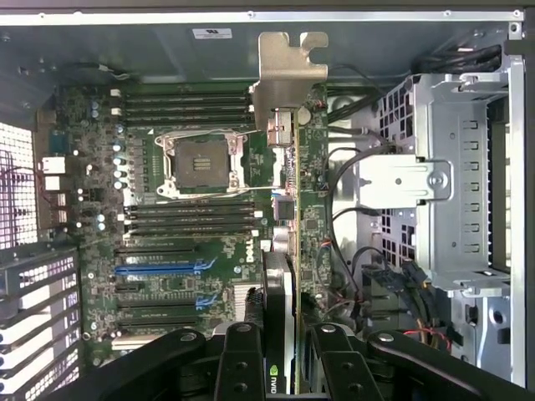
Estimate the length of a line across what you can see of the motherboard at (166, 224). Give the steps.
Real size ~ 29.3 cm
Edges: (60, 227), (323, 221)
Size in pixels = sqrt((323 - 60)**2 + (227 - 221)**2) = 263 px
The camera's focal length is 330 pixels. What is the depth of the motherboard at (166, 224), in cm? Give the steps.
Distance = focal length * real size / size in pixels = 330 * 29.3 / 263 = 36.8 cm
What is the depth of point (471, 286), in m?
0.258
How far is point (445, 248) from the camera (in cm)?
30.2
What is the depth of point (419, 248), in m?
0.304
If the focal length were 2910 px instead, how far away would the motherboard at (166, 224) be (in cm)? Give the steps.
Distance = focal length * real size / size in pixels = 2910 * 29.3 / 263 = 324.2 cm
